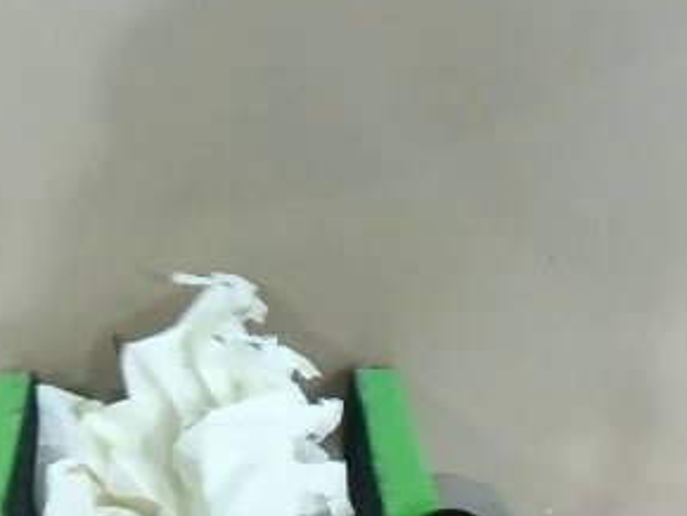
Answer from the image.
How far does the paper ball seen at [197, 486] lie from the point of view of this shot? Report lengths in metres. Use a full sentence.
The estimated depth of the paper ball seen at [197, 486] from the camera is 0.120 metres.
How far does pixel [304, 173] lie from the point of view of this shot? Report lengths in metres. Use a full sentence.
The estimated depth of pixel [304, 173] from the camera is 0.127 metres.
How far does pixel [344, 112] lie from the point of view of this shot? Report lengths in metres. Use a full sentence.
The estimated depth of pixel [344, 112] from the camera is 0.122 metres.
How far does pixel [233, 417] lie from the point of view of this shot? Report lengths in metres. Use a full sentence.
The estimated depth of pixel [233, 417] from the camera is 0.122 metres.
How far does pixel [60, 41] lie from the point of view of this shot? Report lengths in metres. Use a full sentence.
The estimated depth of pixel [60, 41] from the camera is 0.114 metres.
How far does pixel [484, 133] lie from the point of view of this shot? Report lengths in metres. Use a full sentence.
The estimated depth of pixel [484, 133] from the camera is 0.126 metres.
